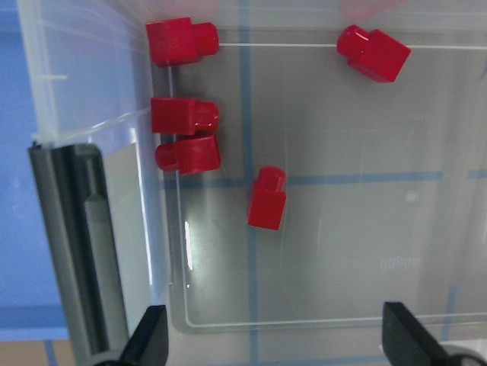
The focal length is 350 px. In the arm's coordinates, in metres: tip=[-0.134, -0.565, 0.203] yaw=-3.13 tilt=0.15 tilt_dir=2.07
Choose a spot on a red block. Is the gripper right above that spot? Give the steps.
Red block: pixel (374, 53)
Where the gripper would land: (244, 191)
Offset right in the image: about 0.111 m
Offset up in the image: about 0.129 m
Image right, in the arm's axes = (cos(yaw), sin(yaw)) = (cos(-3.13), sin(-3.13)) = (-1.000, -0.012)
Image up, in the arm's axes = (-sin(yaw), cos(yaw)) = (0.012, -1.000)
Move = offset right * image right + offset up * image up = 0.111 * (-1.000, -0.012) + 0.129 * (0.012, -1.000) = (-0.109, -0.130) m
Target = tip + move = (-0.134, -0.565) + (-0.109, -0.130) = (-0.243, -0.695) m
Distance to move = sqrt((-0.109)^2 + (-0.130)^2) = 0.170 m
Lined up (within 0.02 m)? 0.170 >= 0.02, so no
